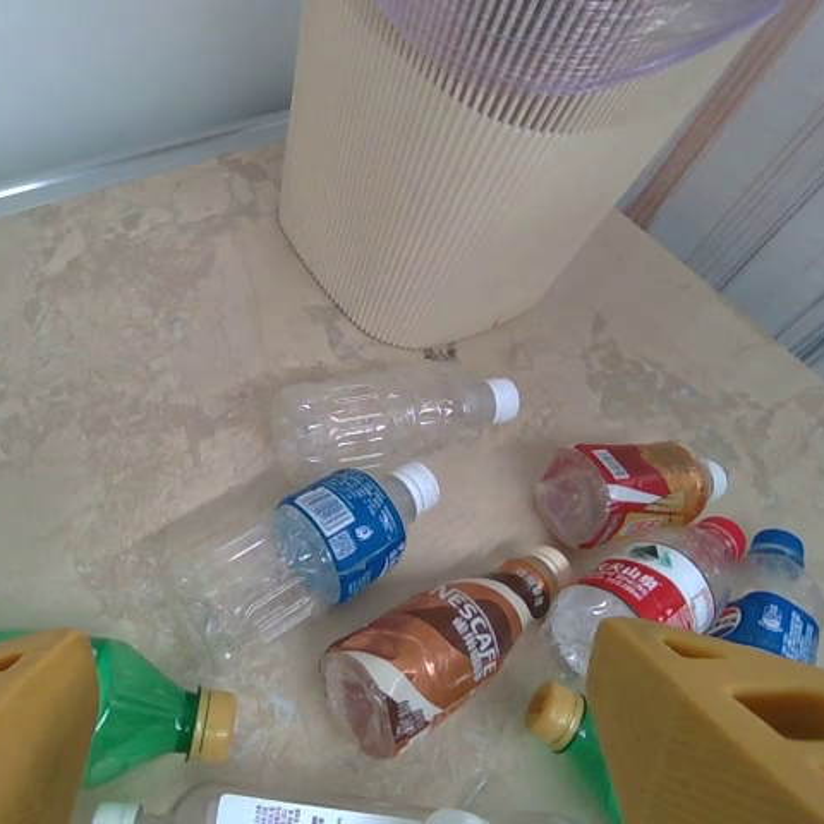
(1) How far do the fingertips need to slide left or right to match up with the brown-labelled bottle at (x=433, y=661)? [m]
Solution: right by 0.046 meters
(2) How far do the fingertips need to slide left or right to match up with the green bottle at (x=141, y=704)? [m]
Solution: left by 0.084 meters
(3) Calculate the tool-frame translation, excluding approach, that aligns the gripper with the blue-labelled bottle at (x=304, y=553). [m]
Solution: left by 0.016 meters and down by 0.143 meters
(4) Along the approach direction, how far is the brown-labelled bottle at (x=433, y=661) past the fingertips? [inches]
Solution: 6.4 inches
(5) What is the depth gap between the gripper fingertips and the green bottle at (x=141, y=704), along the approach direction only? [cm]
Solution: 13.3 centimeters
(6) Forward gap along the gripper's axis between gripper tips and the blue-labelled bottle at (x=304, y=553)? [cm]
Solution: 20.3 centimeters
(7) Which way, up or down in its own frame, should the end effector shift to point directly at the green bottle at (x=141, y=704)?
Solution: down
